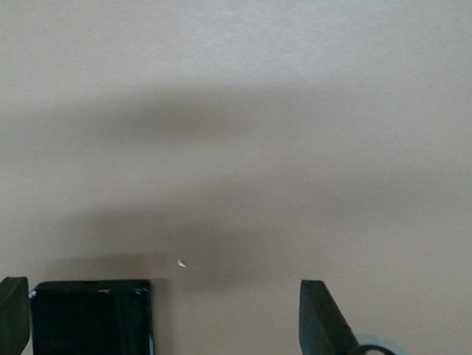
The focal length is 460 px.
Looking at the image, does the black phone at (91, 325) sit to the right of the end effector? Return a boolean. False
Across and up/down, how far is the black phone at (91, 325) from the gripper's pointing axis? Left by 0.049 metres / down by 0.067 metres.
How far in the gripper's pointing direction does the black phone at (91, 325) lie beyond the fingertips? About 0.094 metres.
